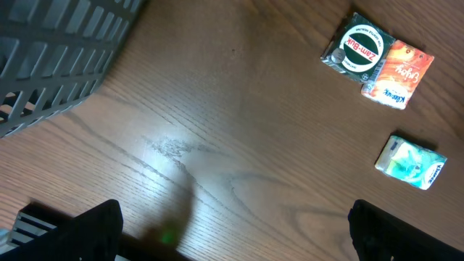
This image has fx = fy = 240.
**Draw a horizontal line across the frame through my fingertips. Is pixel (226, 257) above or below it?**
In the frame, pixel (226, 257) is below the fingertips.

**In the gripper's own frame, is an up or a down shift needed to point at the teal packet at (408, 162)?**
Move down.

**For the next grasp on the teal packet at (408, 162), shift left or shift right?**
Pretty sure it's right.

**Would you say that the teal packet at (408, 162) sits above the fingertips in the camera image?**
Yes.

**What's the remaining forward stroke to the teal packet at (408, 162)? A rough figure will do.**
Still 20 cm.

